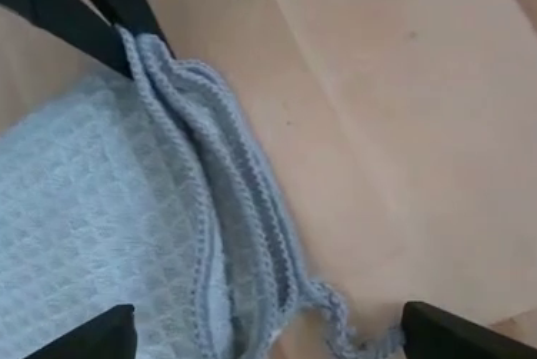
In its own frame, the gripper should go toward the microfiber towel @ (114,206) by 0.045 m to the left and 0.019 m up.
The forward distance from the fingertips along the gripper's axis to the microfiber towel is 0.032 m.
